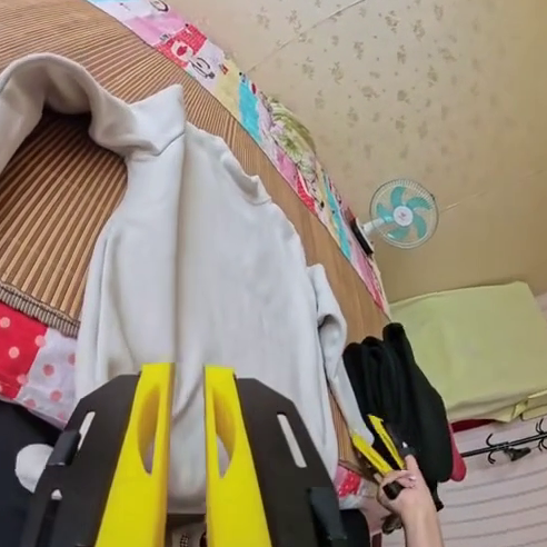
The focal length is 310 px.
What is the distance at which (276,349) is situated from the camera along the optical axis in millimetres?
437

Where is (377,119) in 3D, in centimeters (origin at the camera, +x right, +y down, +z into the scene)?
(54.2, -78.9, 153.6)

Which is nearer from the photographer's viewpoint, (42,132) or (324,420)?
(42,132)

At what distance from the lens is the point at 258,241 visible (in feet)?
1.733

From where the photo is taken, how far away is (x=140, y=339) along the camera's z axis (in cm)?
22.8

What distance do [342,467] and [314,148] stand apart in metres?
1.330

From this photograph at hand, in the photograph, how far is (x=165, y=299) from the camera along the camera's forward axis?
0.881ft

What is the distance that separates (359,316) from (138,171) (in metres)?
0.857

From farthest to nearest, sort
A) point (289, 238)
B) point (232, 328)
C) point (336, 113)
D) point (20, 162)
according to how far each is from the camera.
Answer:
point (336, 113)
point (289, 238)
point (232, 328)
point (20, 162)

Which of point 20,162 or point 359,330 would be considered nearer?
point 20,162

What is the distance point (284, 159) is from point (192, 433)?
1.077 m

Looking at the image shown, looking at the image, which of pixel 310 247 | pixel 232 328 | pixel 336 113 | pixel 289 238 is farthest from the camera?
pixel 336 113

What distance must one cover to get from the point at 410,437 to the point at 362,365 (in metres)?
0.202

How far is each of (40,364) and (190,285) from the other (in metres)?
0.176

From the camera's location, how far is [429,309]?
2.367 metres

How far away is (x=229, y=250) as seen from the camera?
17.37 inches

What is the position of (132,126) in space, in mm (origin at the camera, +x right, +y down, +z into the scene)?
(-153, -187, 346)

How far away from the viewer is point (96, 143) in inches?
12.82

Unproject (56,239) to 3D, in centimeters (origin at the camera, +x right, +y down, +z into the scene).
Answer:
(-17.3, -3.9, 22.2)

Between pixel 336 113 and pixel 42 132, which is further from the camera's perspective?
pixel 336 113

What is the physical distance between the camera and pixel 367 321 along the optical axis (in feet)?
3.664

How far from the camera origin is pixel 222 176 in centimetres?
51.1

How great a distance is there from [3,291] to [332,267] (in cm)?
90.8
